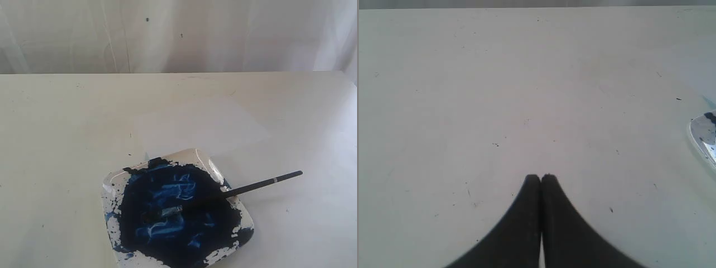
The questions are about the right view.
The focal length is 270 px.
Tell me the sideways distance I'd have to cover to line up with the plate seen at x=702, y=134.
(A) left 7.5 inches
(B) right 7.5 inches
B
